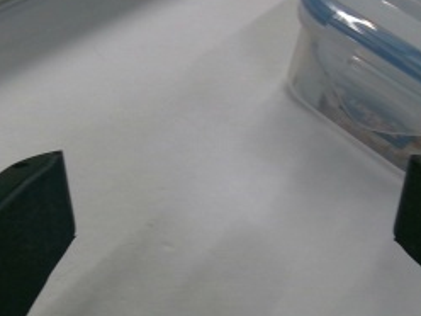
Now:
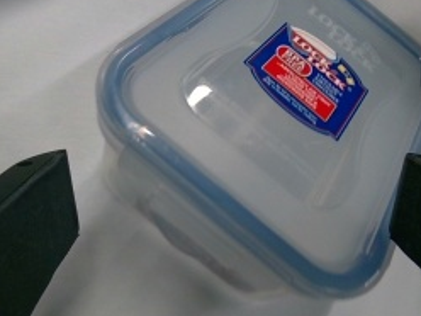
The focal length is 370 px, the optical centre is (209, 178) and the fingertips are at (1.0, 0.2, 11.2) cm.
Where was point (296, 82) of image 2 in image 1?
out of view
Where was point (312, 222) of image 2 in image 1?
out of view
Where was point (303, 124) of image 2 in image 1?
out of view
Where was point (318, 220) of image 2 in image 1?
out of view
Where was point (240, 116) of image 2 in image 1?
out of view
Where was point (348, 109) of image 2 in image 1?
out of view
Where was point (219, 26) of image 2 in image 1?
out of view
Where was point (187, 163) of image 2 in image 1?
[379, 31]
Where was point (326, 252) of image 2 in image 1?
out of view
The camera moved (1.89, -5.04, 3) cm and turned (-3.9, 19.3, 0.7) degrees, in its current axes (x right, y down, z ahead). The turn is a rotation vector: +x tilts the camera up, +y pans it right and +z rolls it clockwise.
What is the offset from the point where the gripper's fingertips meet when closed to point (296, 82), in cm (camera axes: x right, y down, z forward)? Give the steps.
In image 1: out of view, so can't triangulate
Depth by eye: about 11.6 cm
Right of the camera = (x - centre x) * depth / focal length = (296 - 209) * 11.6 / 370 = 2.7 cm
Down from the camera = (y - centre y) * depth / focal length = (82 - 178) * 11.6 / 370 = -3.0 cm
From the fingertips = (right, down, depth) - fingertips = (2.7, -3.0, 11.6) - (1.0, 0.2, 11.2) = (1.7, -3.2, 0.4) cm
Is that point where the fingertips would close? no
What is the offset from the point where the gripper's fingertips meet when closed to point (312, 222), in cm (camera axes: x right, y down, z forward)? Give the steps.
In image 1: out of view, so can't triangulate
Depth by eye: about 9.8 cm
Right of the camera = (x - centre x) * depth / focal length = (312 - 209) * 9.8 / 370 = 2.7 cm
Down from the camera = (y - centre y) * depth / focal length = (222 - 178) * 9.8 / 370 = 1.2 cm
From the fingertips = (right, down, depth) - fingertips = (2.7, 1.2, 9.8) - (1.0, 0.2, 11.2) = (1.7, 1.0, -1.4) cm
Is that point where the fingertips would close? yes
